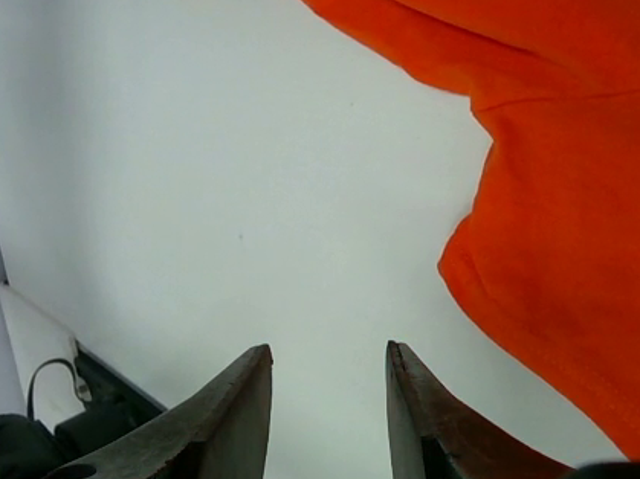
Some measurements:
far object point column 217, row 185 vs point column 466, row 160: point column 217, row 185
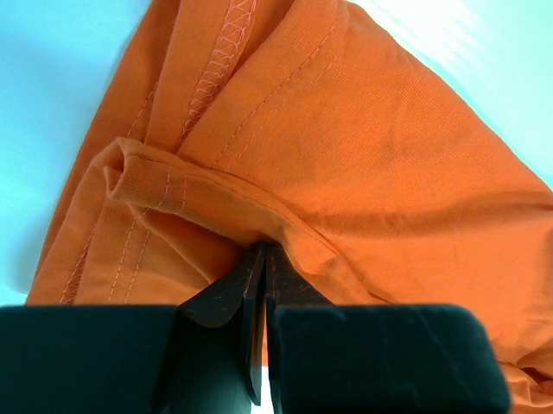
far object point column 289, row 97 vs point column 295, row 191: point column 295, row 191
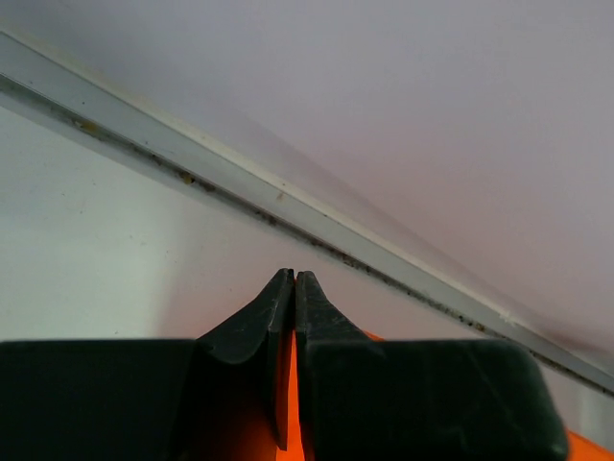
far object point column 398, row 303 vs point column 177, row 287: point column 398, row 303
